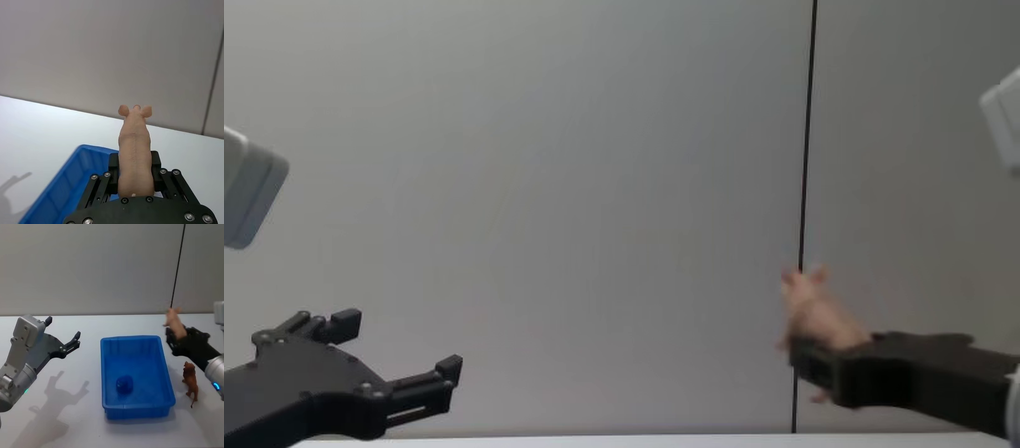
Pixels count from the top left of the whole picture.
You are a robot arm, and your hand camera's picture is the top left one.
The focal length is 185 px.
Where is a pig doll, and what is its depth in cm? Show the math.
Position in the image: (134, 145)
Edge pixels: (119, 151), (150, 151)
Span in pixels = 150 − 119 = 31 px
Physical span ≈ 2.7 cm
Depth = focal length × physical span / span in pixels = 185 × 2.7 / 31 = 16.1 cm
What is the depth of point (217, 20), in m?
0.345
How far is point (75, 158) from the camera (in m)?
0.373
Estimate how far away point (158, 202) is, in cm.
10.9
